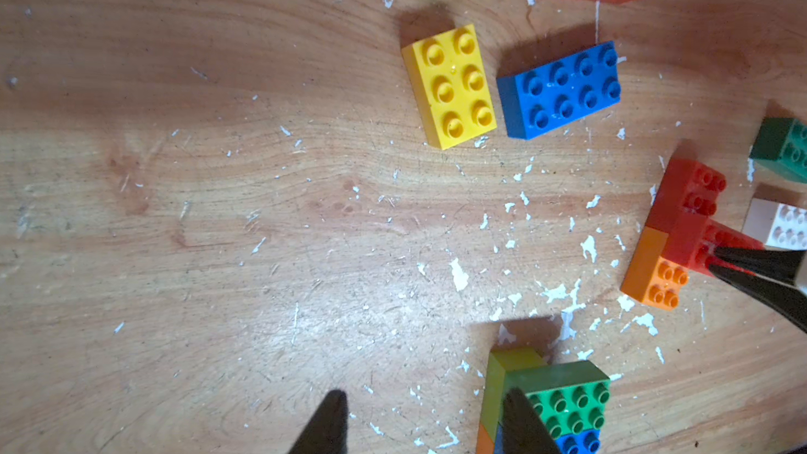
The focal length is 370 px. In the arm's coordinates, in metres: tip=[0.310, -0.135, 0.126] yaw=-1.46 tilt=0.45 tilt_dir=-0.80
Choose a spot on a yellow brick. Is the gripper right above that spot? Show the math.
Yellow brick: pixel (442, 60)
Spot straight below the gripper: (349, 262)
Offset right in the picture: about 0.041 m
Offset up in the picture: about 0.094 m
Picture right, in the arm's axes = (cos(yaw), sin(yaw)) = (cos(-1.46), sin(-1.46)) = (0.111, -0.994)
Picture up, in the arm's axes = (-sin(yaw), cos(yaw)) = (0.994, 0.111)
Move = offset right * picture right + offset up * picture up = 0.041 * (0.111, -0.994) + 0.094 * (0.994, 0.111) = (0.098, -0.030) m
Target = tip + move = (0.310, -0.135) + (0.098, -0.030) = (0.408, -0.165) m
Distance to move = sqrt(0.098^2 + (-0.030)^2) = 0.102 m
Lined up (within 0.02 m)? 0.102 >= 0.02, so no
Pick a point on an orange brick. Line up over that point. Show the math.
Orange brick: pixel (655, 280)
Spot straight below the gripper: (349, 262)
Offset right in the picture: about 0.199 m
Offset up in the picture: about -0.030 m
Picture right, in the arm's axes = (cos(yaw), sin(yaw)) = (cos(-1.46), sin(-1.46)) = (0.111, -0.994)
Picture up, in the arm's axes = (-sin(yaw), cos(yaw)) = (0.994, 0.111)
Move = offset right * picture right + offset up * picture up = 0.199 * (0.111, -0.994) + (-0.030) * (0.994, 0.111) = (-0.008, -0.201) m
Target = tip + move = (0.310, -0.135) + (-0.008, -0.201) = (0.302, -0.336) m
Distance to move = sqrt((-0.008)^2 + (-0.201)^2) = 0.201 m
Lined up already (within 0.02 m)? 0.201 >= 0.02, so no
